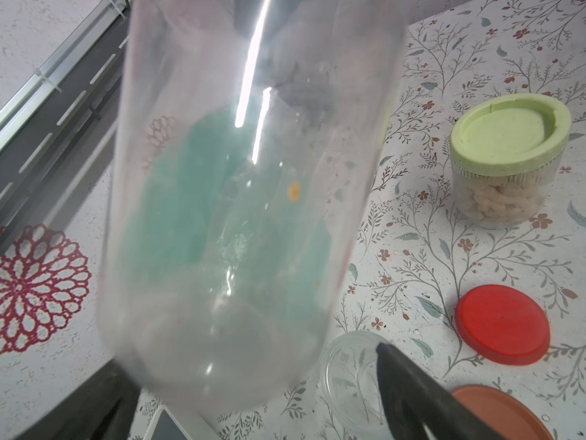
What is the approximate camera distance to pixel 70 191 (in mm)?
412

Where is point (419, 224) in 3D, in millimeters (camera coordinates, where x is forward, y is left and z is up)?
(384, -182, -6)

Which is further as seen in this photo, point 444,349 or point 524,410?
point 444,349

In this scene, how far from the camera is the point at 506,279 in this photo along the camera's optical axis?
1.022ft

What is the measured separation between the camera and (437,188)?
0.398 m

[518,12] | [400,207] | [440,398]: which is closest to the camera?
[440,398]

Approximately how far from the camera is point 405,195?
0.417 m

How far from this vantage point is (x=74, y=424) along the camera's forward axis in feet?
0.188

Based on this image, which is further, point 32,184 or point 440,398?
point 32,184

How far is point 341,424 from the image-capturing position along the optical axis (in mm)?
304

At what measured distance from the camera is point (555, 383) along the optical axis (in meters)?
0.261

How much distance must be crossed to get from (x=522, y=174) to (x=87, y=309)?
671mm

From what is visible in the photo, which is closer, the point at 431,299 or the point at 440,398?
the point at 440,398

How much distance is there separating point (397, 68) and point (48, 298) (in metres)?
0.804

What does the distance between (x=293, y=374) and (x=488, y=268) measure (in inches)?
11.06

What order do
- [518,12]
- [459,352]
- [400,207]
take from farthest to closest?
[518,12]
[400,207]
[459,352]

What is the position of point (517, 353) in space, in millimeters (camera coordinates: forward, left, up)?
(258, -208, -117)

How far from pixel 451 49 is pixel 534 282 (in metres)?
0.428

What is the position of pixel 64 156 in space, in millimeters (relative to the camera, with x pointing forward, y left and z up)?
(365, 378, 98)

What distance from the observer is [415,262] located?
363 mm

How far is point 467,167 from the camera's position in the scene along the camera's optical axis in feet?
0.892

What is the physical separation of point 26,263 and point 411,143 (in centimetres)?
69.0

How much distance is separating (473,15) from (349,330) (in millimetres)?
608
